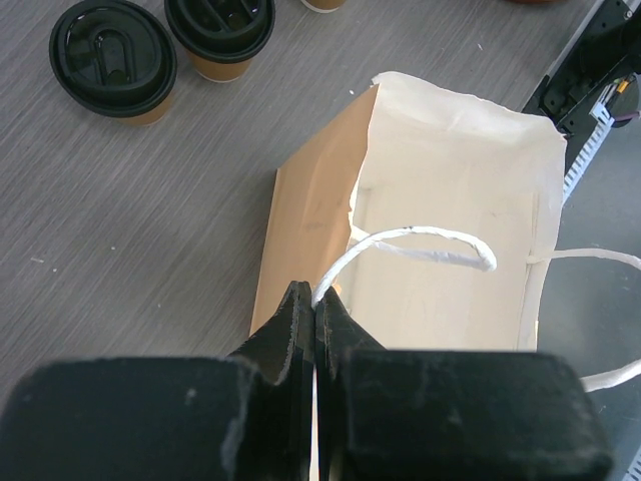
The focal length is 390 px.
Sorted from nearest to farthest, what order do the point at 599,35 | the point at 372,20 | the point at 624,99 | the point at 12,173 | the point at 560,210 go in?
the point at 560,210
the point at 12,173
the point at 372,20
the point at 599,35
the point at 624,99

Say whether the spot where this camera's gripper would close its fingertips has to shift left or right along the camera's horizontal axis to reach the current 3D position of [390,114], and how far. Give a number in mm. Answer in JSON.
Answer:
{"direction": "right", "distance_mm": 38}

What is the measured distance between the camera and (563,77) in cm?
51.5

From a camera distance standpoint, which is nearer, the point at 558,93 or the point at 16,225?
the point at 16,225

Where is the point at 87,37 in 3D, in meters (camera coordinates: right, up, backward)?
(-0.172, 0.151, -0.286)

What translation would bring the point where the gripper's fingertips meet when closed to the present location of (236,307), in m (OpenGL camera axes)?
(-0.088, -0.051, -0.275)

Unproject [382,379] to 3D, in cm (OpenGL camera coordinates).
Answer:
(0.5, -1.1, -3.3)

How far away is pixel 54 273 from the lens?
0.38 m

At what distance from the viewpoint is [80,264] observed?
0.38m

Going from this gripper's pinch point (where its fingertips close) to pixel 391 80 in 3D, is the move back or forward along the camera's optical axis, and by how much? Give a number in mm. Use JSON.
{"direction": "forward", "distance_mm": 29}

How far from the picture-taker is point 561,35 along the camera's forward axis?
524 mm

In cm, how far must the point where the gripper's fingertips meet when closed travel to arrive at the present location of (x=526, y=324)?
11.8

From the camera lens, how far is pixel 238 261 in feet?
1.39

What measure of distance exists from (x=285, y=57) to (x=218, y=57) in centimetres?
12.6

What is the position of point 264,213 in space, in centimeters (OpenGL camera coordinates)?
(-6.1, 3.1, -42.8)

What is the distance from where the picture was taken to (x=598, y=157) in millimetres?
550

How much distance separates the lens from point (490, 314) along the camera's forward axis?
0.716 ft

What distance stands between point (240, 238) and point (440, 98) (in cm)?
28.2

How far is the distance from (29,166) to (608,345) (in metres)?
0.75

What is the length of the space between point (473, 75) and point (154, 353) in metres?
0.49

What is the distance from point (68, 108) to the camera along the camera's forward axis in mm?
375

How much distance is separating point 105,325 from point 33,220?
12.0 centimetres

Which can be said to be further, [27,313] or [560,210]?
[27,313]

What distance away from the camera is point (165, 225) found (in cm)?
40.2

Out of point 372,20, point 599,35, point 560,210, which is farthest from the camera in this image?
point 599,35

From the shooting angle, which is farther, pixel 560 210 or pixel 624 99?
pixel 624 99
